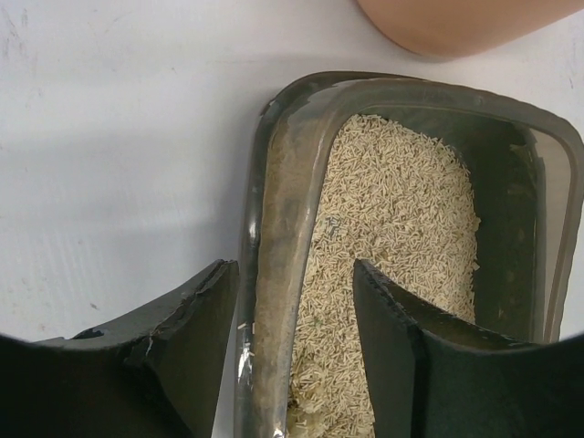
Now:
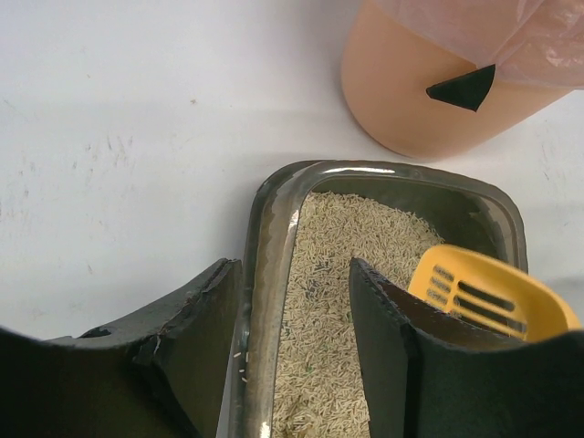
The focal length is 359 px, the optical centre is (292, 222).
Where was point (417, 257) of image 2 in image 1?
[439, 194]
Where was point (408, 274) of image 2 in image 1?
[429, 214]
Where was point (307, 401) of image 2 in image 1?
[313, 355]
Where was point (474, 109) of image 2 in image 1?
out of view
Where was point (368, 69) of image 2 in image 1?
out of view
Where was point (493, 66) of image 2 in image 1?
out of view
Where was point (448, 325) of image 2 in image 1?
on the gripper
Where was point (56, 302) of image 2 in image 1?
out of view
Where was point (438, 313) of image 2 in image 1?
on the gripper
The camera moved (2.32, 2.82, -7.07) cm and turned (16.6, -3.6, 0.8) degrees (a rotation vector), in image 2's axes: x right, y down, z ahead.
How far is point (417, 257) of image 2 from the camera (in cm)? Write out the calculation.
Match in image 1: (439, 194)
Lens distortion: small
With the camera's turn undone = (439, 194) rotated by (-16.6, 3.6, -0.8) degrees = (470, 298)
Parallax in x = 470 − 417 = 53 px
Pixels from centre = 470 − 292 = 178 px
Depth = (focal length × move right − pixels from centre × move ahead) ÷ parallax = (359 × 2.32 − 178 × (-7.07)) ÷ 53 = (832.88 − (-1258.46)) ÷ 53 = 2091.34 ÷ 53 = 39.5 cm
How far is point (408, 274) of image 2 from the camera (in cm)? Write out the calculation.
Match in image 1: (429, 214)
Lens distortion: small
With the camera's turn undone = (429, 214) rotated by (-16.6, 3.6, -0.8) degrees = (462, 319)
Parallax in x = 462 − 408 = 54 px
Pixels from centre = 462 − 292 = 170 px
Depth = (focal length × move right − pixels from centre × move ahead) ÷ parallax = (359 × 2.32 − 170 × (-7.07)) ÷ 54 = (832.88 − (-1201.9)) ÷ 54 = 2034.78 ÷ 54 = 37.7 cm
